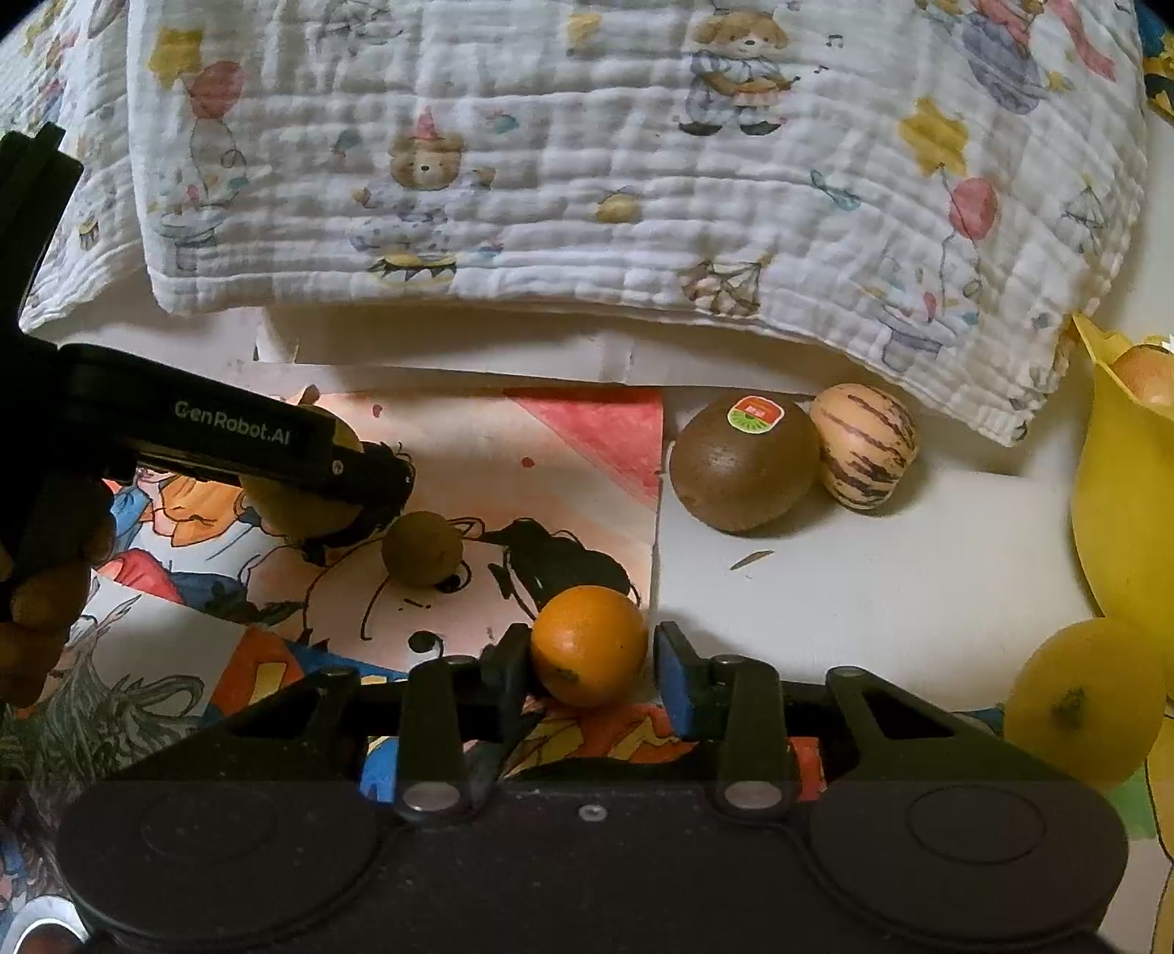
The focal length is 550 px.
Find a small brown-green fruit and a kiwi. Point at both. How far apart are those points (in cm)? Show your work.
Small brown-green fruit: at (422, 547), depth ≈ 18.6 cm
Kiwi: at (745, 466), depth ≈ 19.1 cm
Offset across the image ≈ 11.8 cm
Depth offset = 19.1 - 18.6 = 0.5 cm
Straight-line distance = √(offset across the image² + depth offset²) = √(11.8² + 0.5²) = 11.8 cm
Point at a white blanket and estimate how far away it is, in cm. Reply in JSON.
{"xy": [587, 161], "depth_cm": 17.5}
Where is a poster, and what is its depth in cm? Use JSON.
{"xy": [513, 470], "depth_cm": 24.7}
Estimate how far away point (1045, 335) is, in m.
0.17
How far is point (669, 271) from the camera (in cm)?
19.6
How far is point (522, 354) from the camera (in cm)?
23.8
